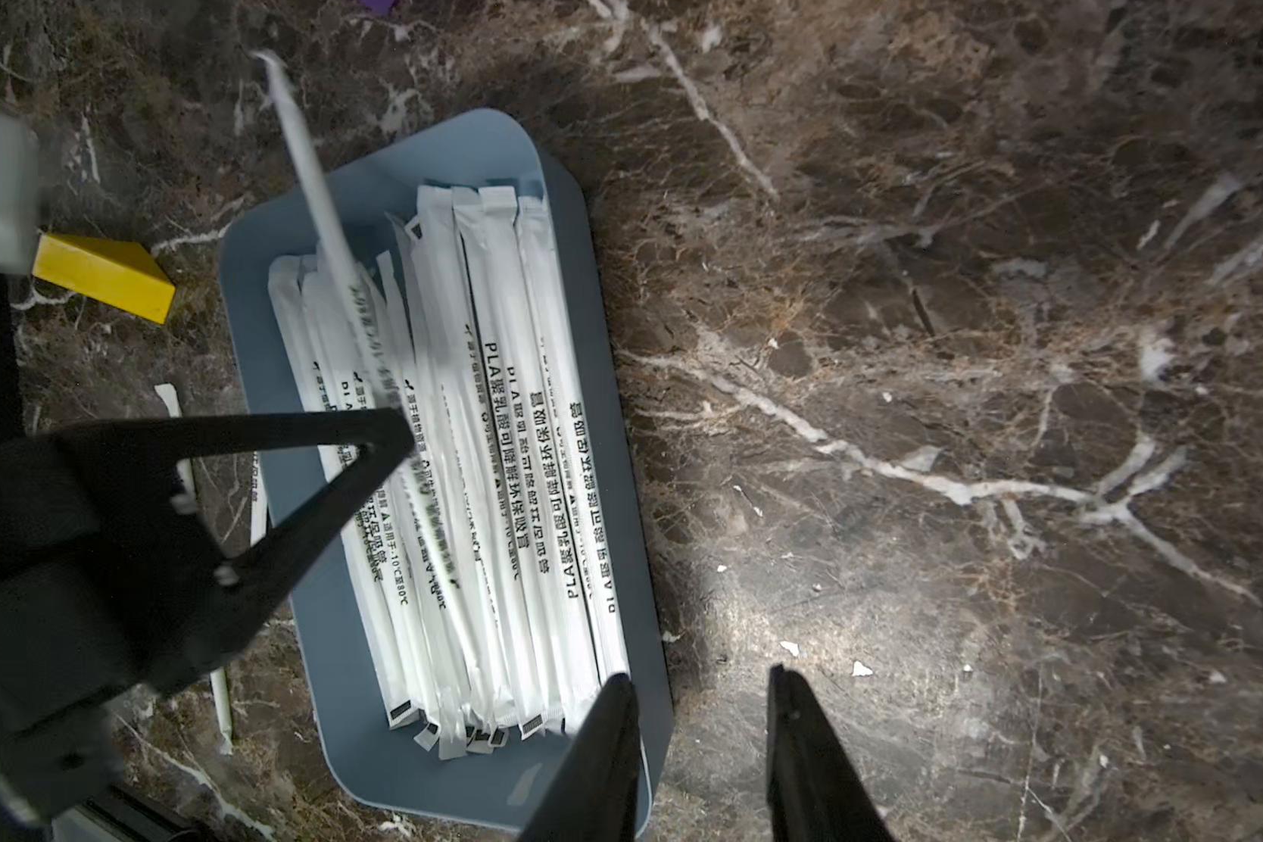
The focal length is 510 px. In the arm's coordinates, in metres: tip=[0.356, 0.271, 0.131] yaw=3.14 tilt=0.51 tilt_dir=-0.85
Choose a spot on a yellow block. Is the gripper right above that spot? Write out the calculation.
Yellow block: pixel (104, 275)
Where the gripper would land: (801, 508)
Error right in the picture ≈ -0.415 m
Error up in the picture ≈ 0.099 m
Picture right, in the arm's axes = (cos(yaw), sin(yaw)) = (cos(3.14), sin(3.14)) = (-1.000, 0.002)
Picture up, in the arm's axes = (-sin(yaw), cos(yaw)) = (-0.002, -1.000)
Move = error right × picture right + error up × picture up = -0.415 × (-1.000, 0.002) + 0.099 × (-0.002, -1.000) = (0.415, -0.100) m
New position = tip + move = (0.356, 0.271) + (0.415, -0.100) = (0.771, 0.171) m
Distance to move = √(0.415² + (-0.100)²) = 0.427 m
Lined up (within 0.02 m)? 0.427 ≥ 0.02, so no
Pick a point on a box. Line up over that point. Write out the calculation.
Box: pixel (419, 147)
Where the gripper would land: (801, 508)
Error right in the picture ≈ -0.144 m
Error up in the picture ≈ 0.132 m
Picture right, in the arm's axes = (cos(yaw), sin(yaw)) = (cos(3.14), sin(3.14)) = (-1.000, 0.002)
Picture up, in the arm's axes = (-sin(yaw), cos(yaw)) = (-0.002, -1.000)
Move = error right × picture right + error up × picture up = -0.144 × (-1.000, 0.002) + 0.132 × (-0.002, -1.000) = (0.144, -0.132) m
New position = tip + move = (0.356, 0.271) + (0.144, -0.132) = (0.500, 0.139) m
Distance to move = √(0.144² + (-0.132)²) = 0.195 m
Already lined up (within 0.02 m)? 0.195 ≥ 0.02, so no
